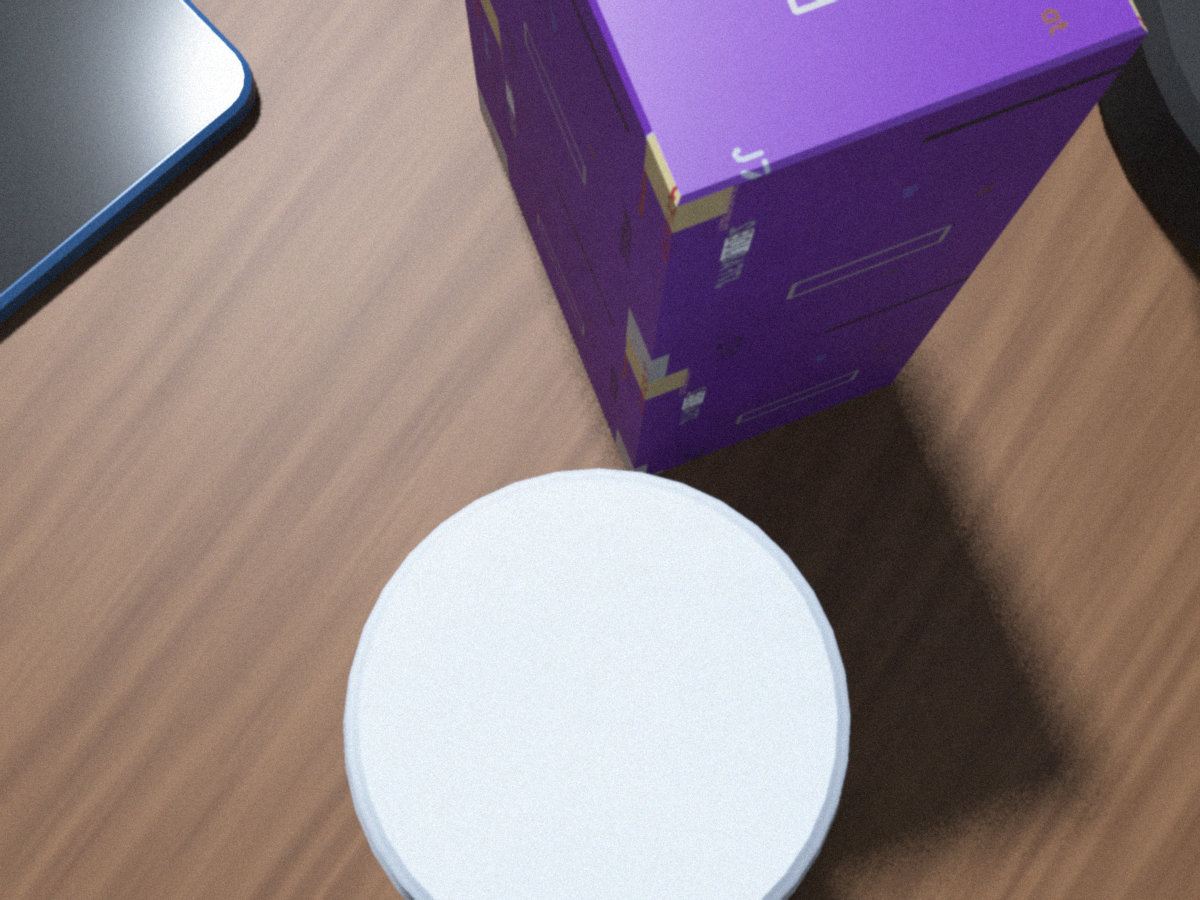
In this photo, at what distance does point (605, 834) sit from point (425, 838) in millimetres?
23

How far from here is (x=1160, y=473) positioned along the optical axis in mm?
347

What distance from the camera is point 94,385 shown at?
34.8cm

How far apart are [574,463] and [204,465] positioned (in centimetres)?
7.9

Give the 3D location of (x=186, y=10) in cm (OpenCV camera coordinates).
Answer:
(-9.1, -9.7, 35.9)

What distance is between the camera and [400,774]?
0.205m

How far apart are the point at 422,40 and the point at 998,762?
0.661 feet

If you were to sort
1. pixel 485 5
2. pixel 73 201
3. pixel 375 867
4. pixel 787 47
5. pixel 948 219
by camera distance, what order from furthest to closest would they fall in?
pixel 73 201 > pixel 375 867 > pixel 485 5 > pixel 948 219 > pixel 787 47

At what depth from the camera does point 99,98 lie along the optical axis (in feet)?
1.161

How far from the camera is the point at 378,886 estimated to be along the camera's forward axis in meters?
0.327

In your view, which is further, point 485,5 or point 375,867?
point 375,867

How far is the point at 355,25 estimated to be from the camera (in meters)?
0.367

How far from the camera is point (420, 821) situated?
0.669 ft

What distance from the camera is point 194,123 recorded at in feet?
1.158

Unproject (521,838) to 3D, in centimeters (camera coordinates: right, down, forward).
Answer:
(-1.0, 4.9, 20.4)

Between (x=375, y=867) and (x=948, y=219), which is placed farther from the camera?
(x=375, y=867)
